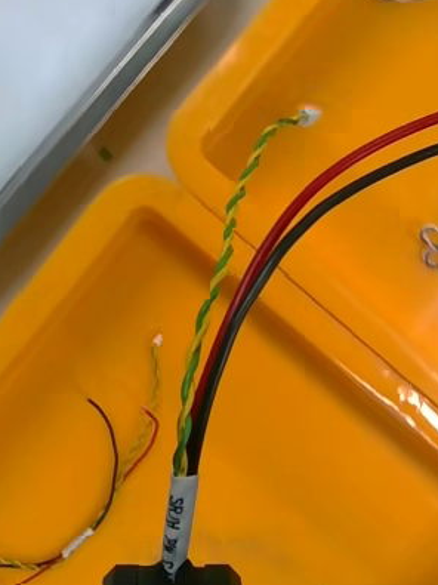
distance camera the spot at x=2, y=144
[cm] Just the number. 30.8
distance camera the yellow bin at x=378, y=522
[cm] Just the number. 35.7
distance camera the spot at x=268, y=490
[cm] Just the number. 34.8
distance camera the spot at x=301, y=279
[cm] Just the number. 26.9
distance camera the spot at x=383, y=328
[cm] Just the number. 27.5
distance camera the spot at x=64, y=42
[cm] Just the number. 30.4
